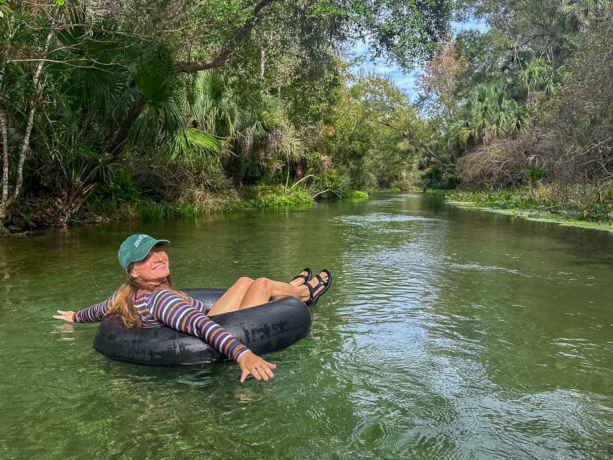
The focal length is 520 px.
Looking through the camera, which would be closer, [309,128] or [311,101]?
[311,101]

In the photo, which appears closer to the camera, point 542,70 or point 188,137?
point 188,137

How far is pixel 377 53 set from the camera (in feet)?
39.8

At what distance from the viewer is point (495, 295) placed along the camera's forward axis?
5.30 metres

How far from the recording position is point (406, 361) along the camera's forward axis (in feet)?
11.3

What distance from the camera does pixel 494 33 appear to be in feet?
89.7

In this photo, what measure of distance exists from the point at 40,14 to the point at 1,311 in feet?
17.2

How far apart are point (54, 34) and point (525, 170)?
18.4 m

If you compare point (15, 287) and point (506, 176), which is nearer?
point (15, 287)

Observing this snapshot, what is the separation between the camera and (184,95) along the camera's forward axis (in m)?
13.7

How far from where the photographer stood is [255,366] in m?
2.70

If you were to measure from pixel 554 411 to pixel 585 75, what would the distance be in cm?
1019

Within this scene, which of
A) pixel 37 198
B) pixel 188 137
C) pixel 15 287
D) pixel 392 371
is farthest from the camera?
pixel 188 137

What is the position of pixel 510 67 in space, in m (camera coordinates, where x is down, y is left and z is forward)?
(-9.32, -11.67, 29.12)

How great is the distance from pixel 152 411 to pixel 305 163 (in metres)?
24.5

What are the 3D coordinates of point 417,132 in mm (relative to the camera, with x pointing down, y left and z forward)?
(-6768, -7714, 35537)

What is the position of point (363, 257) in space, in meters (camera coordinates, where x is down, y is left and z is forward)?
(0.42, -0.86, 7.83)

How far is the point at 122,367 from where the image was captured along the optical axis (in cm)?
326

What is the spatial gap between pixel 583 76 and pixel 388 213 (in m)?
8.00

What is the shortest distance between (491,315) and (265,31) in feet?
32.5

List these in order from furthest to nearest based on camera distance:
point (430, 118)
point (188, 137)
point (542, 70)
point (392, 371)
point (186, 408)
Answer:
point (430, 118) > point (542, 70) > point (188, 137) > point (392, 371) > point (186, 408)

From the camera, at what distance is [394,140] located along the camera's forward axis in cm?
4218

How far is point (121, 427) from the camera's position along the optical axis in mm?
2505
